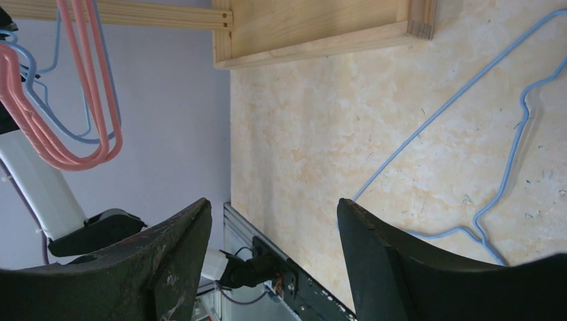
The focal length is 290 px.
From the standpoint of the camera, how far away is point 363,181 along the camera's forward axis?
1.496ft

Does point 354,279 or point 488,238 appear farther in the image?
point 488,238

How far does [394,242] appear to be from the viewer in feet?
0.288

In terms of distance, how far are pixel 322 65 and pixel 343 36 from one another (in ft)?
0.362

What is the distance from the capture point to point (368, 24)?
407mm

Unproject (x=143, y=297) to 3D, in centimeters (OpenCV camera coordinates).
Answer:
(-3.6, 3.5, 7.4)

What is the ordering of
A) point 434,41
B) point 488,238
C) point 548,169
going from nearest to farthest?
point 548,169
point 488,238
point 434,41

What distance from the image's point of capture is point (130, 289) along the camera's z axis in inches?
2.66

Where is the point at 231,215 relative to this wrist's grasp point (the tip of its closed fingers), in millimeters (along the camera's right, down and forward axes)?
(-160, 147, 763)

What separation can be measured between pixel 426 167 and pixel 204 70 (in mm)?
656

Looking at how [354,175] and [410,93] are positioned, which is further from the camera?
[354,175]

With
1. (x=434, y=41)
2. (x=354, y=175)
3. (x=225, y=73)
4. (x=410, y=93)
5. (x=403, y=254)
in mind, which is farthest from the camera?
(x=225, y=73)

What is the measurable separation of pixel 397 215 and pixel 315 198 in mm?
179

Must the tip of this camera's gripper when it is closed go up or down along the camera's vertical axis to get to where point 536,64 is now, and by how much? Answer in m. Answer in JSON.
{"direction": "up", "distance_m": 0.112}

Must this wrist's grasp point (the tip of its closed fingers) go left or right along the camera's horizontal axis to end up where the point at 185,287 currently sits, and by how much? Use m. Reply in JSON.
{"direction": "left", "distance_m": 0.032}

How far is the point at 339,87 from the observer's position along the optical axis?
47.2cm

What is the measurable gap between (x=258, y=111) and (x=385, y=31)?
0.410m

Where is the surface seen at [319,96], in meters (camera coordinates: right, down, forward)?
(0.064, -0.118, 0.517)

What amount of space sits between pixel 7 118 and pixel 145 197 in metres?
0.423

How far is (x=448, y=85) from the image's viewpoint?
0.332 m

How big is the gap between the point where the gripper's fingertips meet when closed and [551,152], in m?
0.278

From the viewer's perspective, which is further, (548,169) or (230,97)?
(230,97)

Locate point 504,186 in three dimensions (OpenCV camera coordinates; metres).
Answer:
(0.230, 0.025, 0.298)

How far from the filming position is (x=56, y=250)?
47.1cm

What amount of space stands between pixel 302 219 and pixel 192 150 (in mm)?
424

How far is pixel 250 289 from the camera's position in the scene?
2.767 feet

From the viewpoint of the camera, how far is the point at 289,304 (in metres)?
0.673
